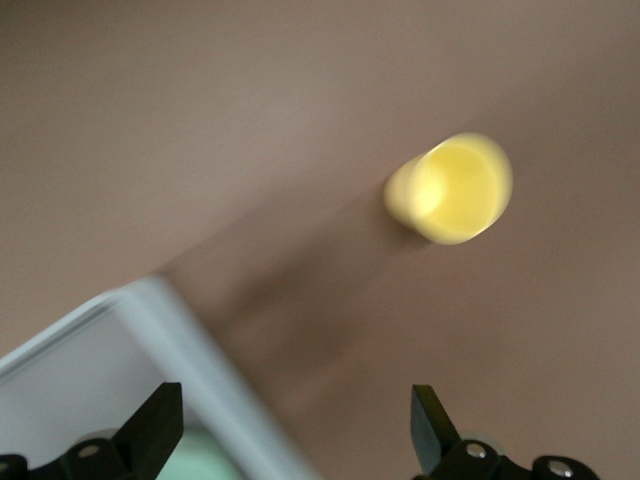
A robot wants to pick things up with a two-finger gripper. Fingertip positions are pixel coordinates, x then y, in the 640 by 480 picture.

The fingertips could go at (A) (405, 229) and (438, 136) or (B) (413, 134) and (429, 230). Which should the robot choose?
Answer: A

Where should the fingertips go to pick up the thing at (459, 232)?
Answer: [[409, 230], [444, 139]]

